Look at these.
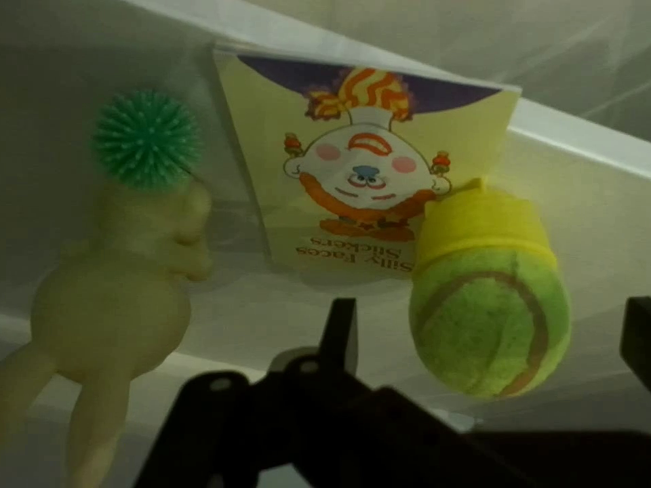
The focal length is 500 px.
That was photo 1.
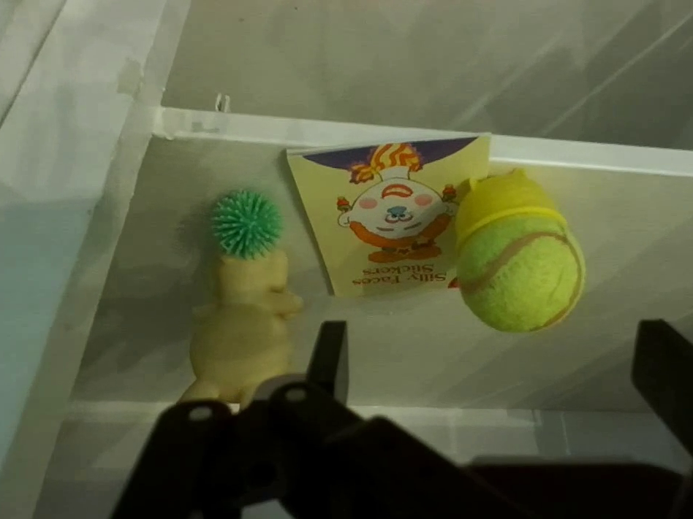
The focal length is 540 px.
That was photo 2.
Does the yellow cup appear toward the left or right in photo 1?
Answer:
right
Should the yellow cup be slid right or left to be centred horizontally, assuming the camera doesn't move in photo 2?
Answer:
left
